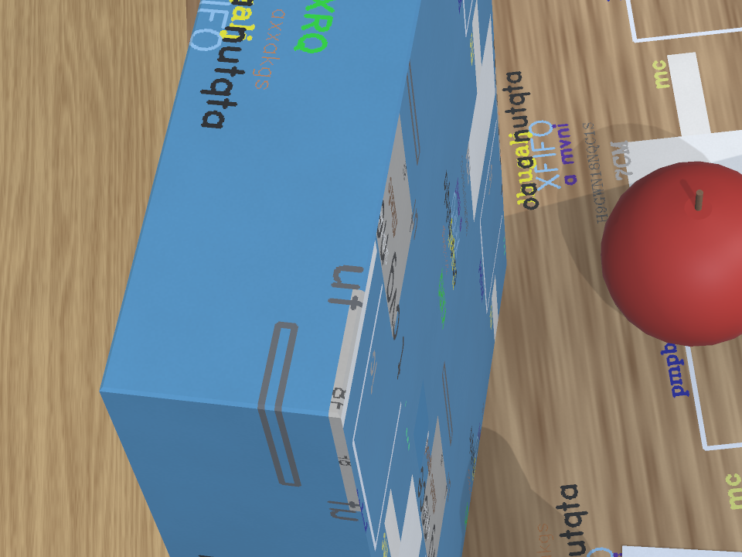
estimated 3D distance, pixel (457, 231) to pixel (487, 186) (inches):
3.0
pixel (467, 398) depth (from camera) (inches):
28.1
lens-to-pixel (487, 186) distance (inches):
28.0
nearer of pixel (724, 305) and pixel (233, 66):
pixel (233, 66)
